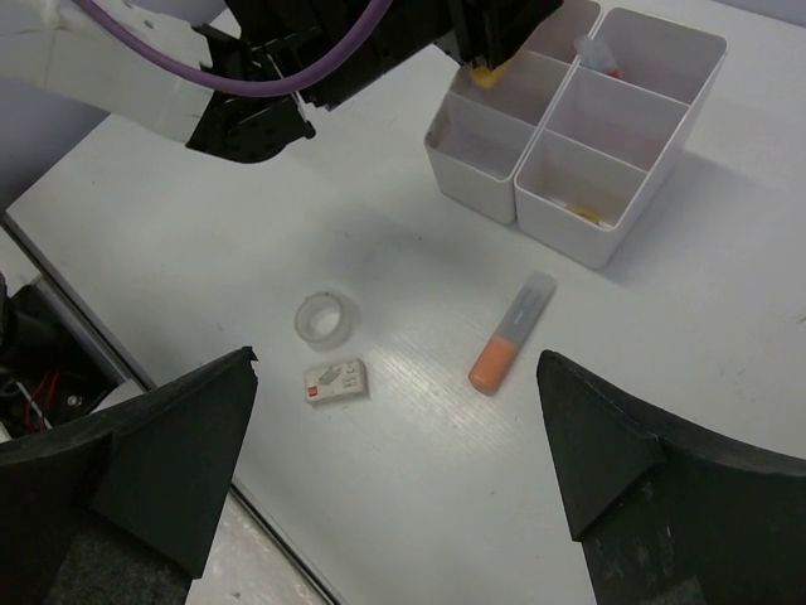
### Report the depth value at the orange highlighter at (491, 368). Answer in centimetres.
41 centimetres.

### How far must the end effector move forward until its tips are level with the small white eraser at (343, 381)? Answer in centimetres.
14 centimetres.

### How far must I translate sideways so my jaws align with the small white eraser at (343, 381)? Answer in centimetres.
Left by 6 centimetres.

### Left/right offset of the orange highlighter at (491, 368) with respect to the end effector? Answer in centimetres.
Right by 7 centimetres.

